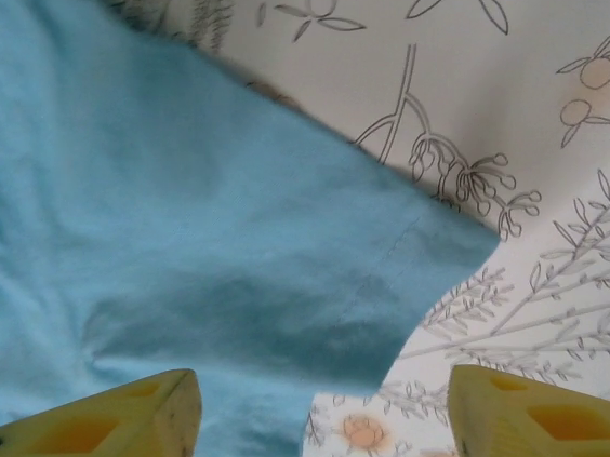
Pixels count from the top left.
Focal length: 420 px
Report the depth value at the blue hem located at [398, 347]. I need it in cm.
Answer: 13.6
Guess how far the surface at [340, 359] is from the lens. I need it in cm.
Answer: 13.5
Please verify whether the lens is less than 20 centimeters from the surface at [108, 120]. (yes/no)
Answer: Yes
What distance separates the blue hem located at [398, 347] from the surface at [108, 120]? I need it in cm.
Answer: 11.3
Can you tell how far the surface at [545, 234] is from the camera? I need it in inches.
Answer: 4.3
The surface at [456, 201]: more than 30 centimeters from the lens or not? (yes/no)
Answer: No
